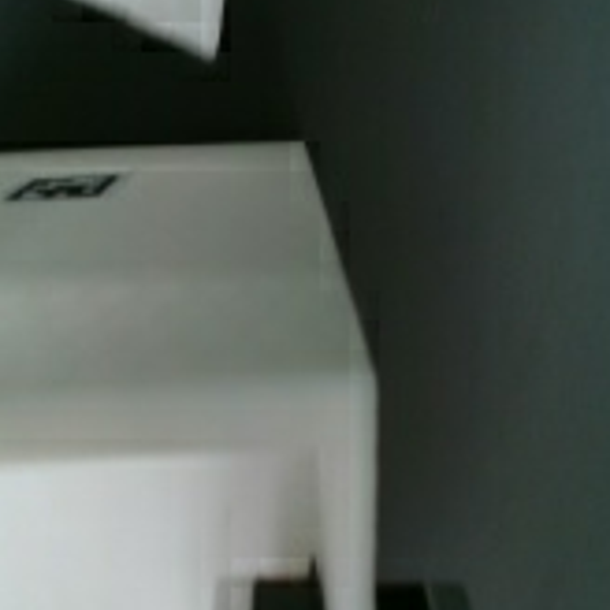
Q1. how far is the point at [373, 213] from the point at [407, 463] in real life
I need it in cm.
A1. 4.9 cm

Q2. how far is it the point at [351, 132] to the point at [511, 228]
I need it in cm.
A2. 5.5 cm

Q3. In this picture, how far from the camera is the point at [481, 578] in cm?
A3. 20.6 cm

Q4. What is the distance between the point at [604, 139] and the point at [396, 396], measured point to point in cm?
A4. 8.0 cm

Q5. What's the camera depth reading for the point at [407, 463] in cm?
A5. 19.8 cm

Q6. How far away does the point at [604, 139] sit from the point where this was shot in cm?
A6. 18.8 cm

Q7. What's the camera's distance to the point at [373, 213] in cm?
A7. 18.5 cm

